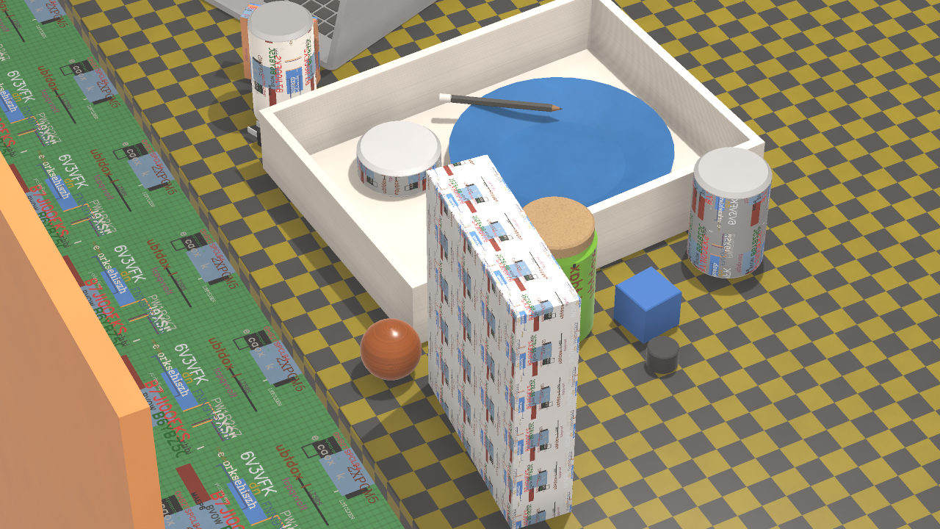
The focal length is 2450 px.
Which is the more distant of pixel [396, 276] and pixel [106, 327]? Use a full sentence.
Checking pixel [396, 276] against pixel [106, 327], the farther from the camera turns out to be pixel [106, 327].
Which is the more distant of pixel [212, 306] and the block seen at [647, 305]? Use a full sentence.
Checking pixel [212, 306] against the block seen at [647, 305], the farther from the camera turns out to be pixel [212, 306].
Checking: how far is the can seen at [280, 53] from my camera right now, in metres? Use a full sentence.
From where the picture was taken, the can seen at [280, 53] is about 2.45 m away.
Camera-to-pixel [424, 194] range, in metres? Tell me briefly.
The range from the camera to pixel [424, 194] is 2.45 m.
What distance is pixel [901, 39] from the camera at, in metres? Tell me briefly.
Pixel [901, 39] is at a depth of 2.64 m.
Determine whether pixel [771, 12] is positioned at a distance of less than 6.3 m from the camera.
yes
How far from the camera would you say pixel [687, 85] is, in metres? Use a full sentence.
Relative to the camera, pixel [687, 85] sits at a depth of 2.47 m.
